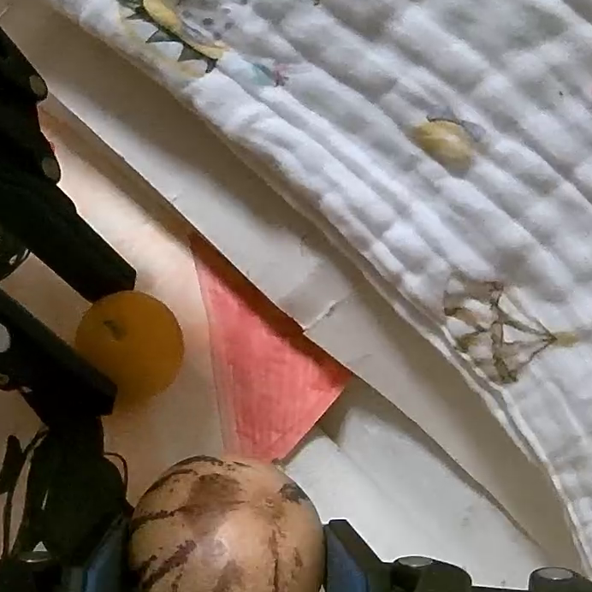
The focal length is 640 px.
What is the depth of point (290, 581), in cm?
13.0
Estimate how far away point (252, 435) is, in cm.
21.0
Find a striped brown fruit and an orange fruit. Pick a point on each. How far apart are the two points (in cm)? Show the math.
Striped brown fruit: at (226, 541), depth ≈ 12.9 cm
Orange fruit: at (131, 337), depth ≈ 17.8 cm
Offset in the image plane ≈ 5.2 cm
Depth offset = 17.8 − 12.9 = 4.9 cm
Total distance = √(offset in the image plane² + depth offset²) = √(5.2² + 4.9²) = 7.1 cm
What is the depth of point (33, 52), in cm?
21.0
